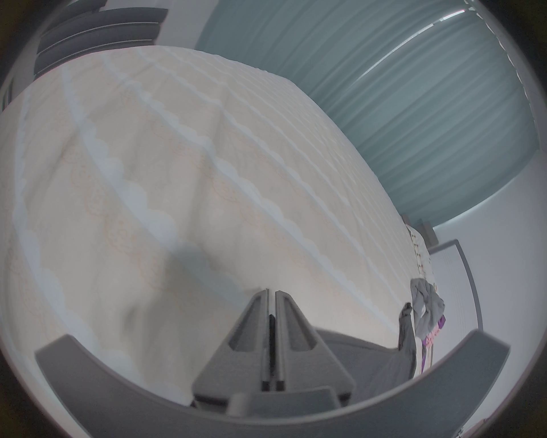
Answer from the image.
Checking the surface at (287, 92) against the surface at (353, 321), the one with less depth is the surface at (353, 321).
Of the surface at (304, 242) and the surface at (151, 297), the lower depth value goes to the surface at (151, 297).
The range from the camera to the surface at (228, 247) is 99mm.
In camera coordinates, the surface at (322, 93) has a depth of 961mm.
In camera coordinates, the surface at (296, 105) has a depth of 415mm.
